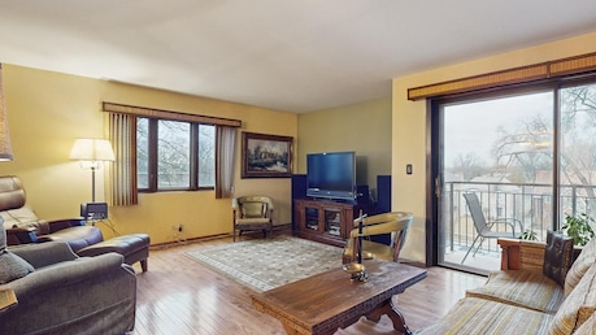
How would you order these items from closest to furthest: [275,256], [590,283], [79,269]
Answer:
[590,283] < [79,269] < [275,256]

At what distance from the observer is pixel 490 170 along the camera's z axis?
10.9 feet

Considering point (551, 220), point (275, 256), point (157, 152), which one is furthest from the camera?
point (157, 152)

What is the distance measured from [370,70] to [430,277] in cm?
243

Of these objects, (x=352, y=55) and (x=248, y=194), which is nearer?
(x=352, y=55)

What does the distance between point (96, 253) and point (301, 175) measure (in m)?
3.47

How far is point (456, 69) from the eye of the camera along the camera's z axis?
10.6 feet

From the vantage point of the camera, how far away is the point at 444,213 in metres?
3.58

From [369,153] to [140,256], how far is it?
136 inches

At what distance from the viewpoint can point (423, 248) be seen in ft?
11.7

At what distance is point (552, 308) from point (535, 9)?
2.01m

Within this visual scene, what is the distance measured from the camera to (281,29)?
2.68 meters

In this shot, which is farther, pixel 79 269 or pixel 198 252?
pixel 198 252

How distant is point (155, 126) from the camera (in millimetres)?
5024

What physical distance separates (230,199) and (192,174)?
760 mm

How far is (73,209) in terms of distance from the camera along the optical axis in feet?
14.7

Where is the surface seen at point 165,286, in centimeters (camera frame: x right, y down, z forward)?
(-128, 118, 332)

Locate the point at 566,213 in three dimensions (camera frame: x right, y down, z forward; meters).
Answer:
(2.65, 0.45, 2.75)

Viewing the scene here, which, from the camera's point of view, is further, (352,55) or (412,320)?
(352,55)

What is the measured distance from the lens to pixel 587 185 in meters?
2.68

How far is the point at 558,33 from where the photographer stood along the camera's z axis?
239 cm

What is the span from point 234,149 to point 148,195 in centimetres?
150

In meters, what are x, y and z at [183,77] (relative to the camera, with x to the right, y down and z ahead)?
(-1.40, -1.13, 4.22)
